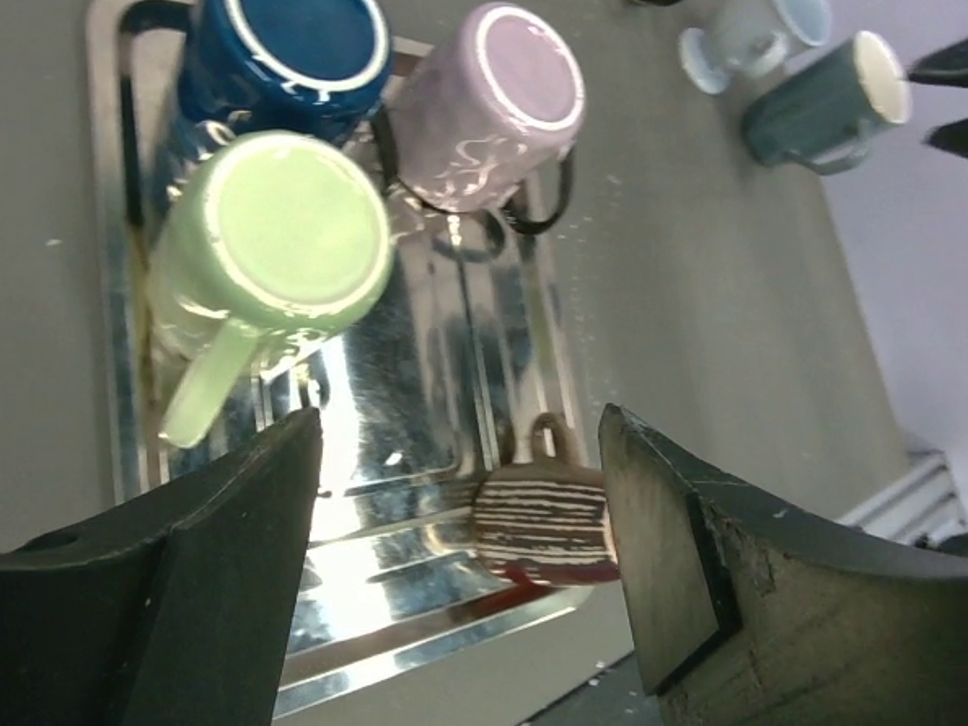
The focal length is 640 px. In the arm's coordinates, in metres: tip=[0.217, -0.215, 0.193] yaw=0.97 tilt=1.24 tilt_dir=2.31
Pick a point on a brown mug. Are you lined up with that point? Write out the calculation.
Brown mug: at (538, 513)
Where the gripper would land, going straight down: (255, 480)
Gap right in the image ≈ 0.128 m
Gap up in the image ≈ -0.013 m
Image right, in the arm's axes = (cos(yaw), sin(yaw)) = (cos(0.97), sin(0.97)) = (0.565, 0.825)
Image up, in the arm's axes = (-sin(yaw), cos(yaw)) = (-0.825, 0.565)
Move = gap right * image right + gap up * image up = 0.128 * (0.565, 0.825) + (-0.013) * (-0.825, 0.565) = (0.083, 0.098) m
New position = tip + move = (0.217, -0.215) + (0.083, 0.098) = (0.300, -0.117) m
Distance to move = sqrt(0.083^2 + 0.098^2) = 0.128 m
Lined up (within 0.02 m)? 0.128 >= 0.02, so no
